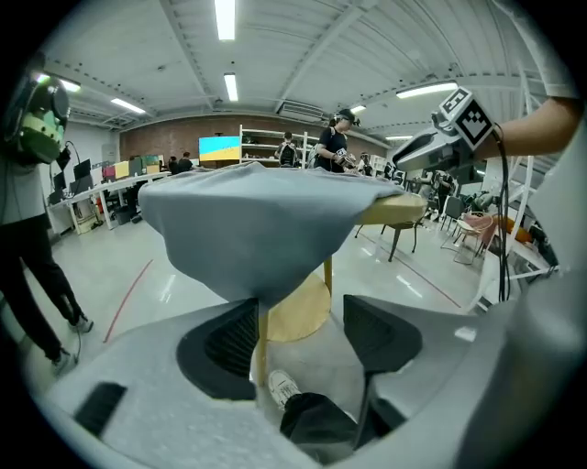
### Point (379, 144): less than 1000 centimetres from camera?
Yes

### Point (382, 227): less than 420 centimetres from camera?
Yes

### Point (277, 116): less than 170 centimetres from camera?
No

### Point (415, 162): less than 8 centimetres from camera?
No

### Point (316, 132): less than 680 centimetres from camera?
Yes

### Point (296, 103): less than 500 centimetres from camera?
Yes

